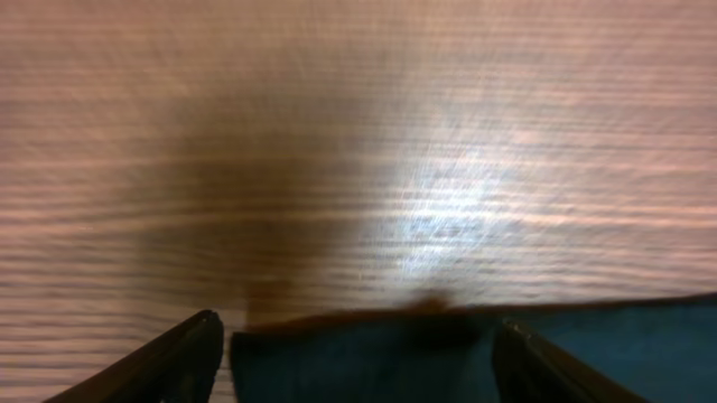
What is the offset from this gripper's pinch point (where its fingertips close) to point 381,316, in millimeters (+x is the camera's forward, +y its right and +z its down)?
(27, 8, 4)

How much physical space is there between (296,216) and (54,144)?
0.280 ft

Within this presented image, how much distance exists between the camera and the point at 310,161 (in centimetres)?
12.2

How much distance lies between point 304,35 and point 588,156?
0.105 metres

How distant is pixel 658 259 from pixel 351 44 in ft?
0.418

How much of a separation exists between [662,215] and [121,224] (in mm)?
184

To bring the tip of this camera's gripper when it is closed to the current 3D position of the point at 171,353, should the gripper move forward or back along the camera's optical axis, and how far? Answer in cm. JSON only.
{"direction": "back", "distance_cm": 2.5}

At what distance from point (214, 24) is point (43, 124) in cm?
6.7

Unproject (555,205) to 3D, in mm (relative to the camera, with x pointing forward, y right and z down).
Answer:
(123, 66, 1)

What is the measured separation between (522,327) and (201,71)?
124 mm

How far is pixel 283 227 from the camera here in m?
0.122

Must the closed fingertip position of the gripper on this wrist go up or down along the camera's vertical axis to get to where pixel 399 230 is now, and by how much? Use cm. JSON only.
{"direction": "up", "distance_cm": 2.5}

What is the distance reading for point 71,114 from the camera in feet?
0.399

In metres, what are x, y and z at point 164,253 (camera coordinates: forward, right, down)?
(0.122, -0.066, 0.017)

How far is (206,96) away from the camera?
122 millimetres

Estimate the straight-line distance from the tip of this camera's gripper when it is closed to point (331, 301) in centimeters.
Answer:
2.8

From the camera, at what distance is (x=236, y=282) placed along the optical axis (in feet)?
0.399

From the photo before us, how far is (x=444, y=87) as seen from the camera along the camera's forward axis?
0.403 feet

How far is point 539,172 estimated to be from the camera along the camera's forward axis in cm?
12.3

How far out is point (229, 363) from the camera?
121 millimetres

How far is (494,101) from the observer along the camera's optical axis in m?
0.123

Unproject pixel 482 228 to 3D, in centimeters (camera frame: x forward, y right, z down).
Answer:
(12.2, 4.1, 0.9)
